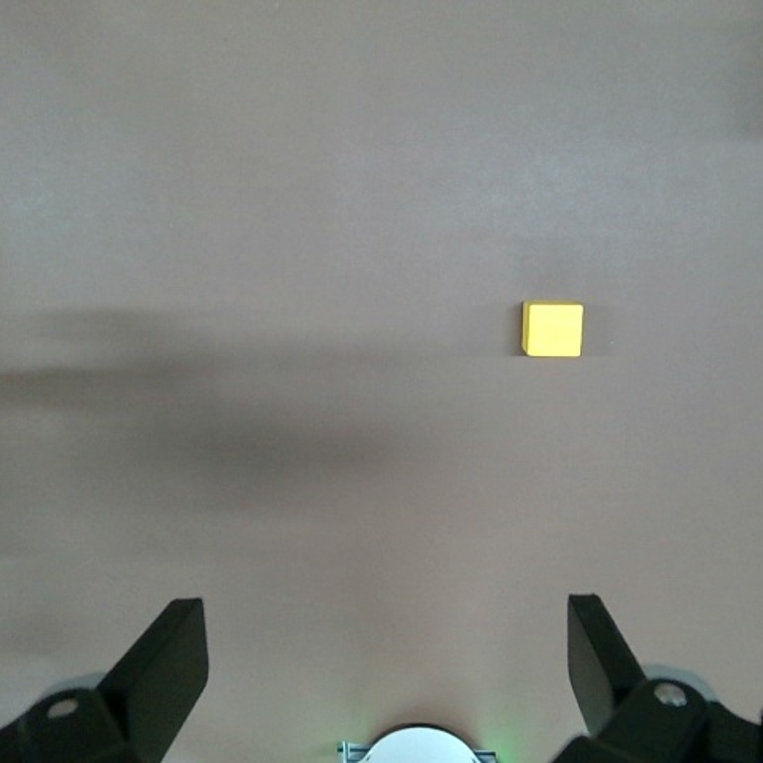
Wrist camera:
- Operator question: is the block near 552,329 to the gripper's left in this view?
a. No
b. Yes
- a
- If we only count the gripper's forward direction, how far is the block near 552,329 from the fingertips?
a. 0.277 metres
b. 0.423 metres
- b
